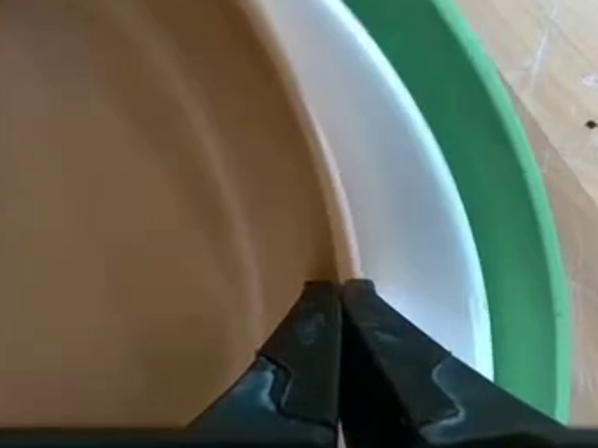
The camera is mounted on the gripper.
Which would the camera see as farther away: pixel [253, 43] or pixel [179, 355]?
pixel [179, 355]
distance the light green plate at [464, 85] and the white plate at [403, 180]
1.0 inches
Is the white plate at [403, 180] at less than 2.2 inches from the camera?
no
